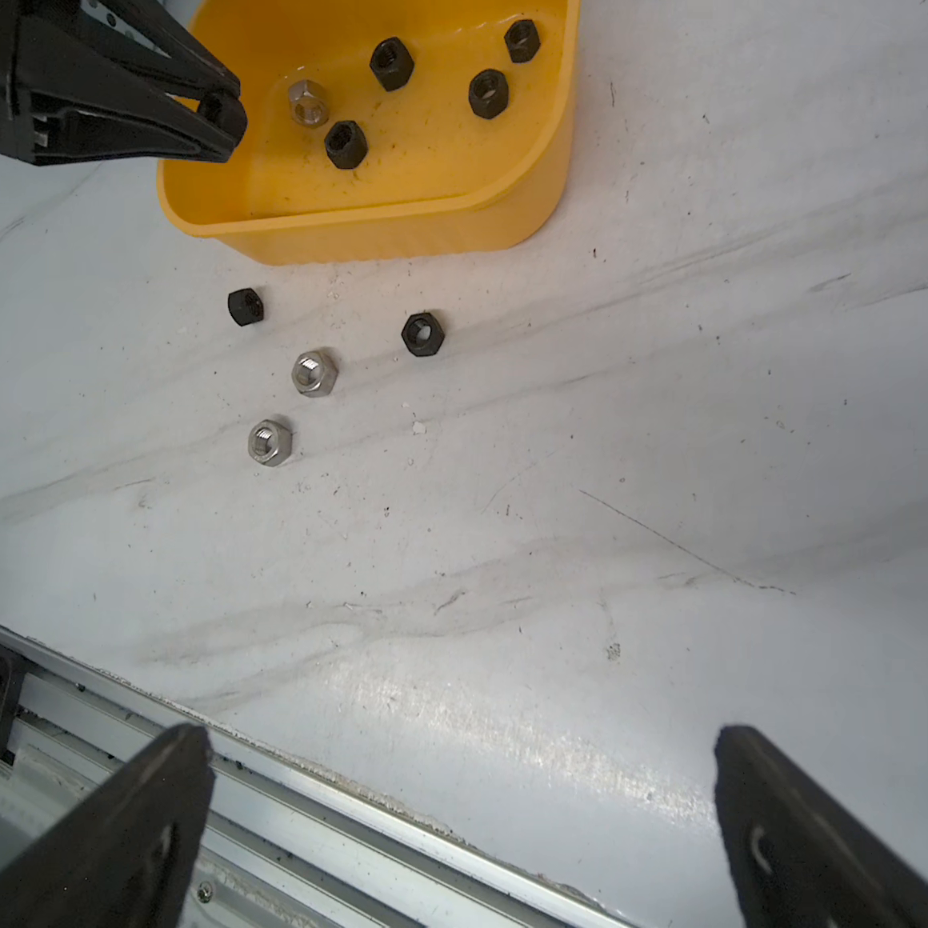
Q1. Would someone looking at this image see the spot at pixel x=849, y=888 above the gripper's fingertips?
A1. No

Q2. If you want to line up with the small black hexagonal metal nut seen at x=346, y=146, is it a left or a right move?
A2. Left

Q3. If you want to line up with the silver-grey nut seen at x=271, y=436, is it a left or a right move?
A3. Left

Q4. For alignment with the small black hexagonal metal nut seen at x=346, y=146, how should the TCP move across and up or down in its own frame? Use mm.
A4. 75 mm left / 96 mm up

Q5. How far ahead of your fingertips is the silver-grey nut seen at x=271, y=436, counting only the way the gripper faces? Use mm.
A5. 238 mm

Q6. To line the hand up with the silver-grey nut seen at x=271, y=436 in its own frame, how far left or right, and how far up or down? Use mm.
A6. 121 mm left / 55 mm down

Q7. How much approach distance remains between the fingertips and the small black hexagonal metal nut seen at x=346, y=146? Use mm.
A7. 310 mm

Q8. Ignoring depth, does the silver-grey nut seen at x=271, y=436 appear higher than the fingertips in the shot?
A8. Yes

